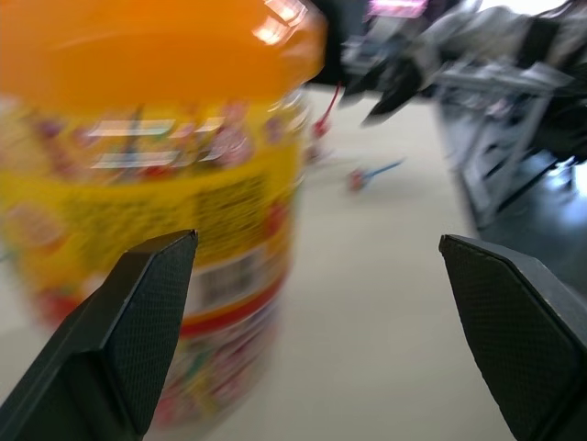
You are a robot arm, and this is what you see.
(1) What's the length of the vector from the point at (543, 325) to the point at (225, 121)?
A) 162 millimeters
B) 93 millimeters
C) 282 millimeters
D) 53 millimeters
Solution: B
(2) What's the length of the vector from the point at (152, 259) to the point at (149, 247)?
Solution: 10 millimeters.
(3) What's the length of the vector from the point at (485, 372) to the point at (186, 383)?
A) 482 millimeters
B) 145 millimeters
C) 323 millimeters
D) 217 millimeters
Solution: B
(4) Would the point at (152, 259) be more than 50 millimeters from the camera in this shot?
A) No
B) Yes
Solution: B
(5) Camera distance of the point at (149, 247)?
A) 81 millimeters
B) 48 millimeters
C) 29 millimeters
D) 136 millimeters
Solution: A
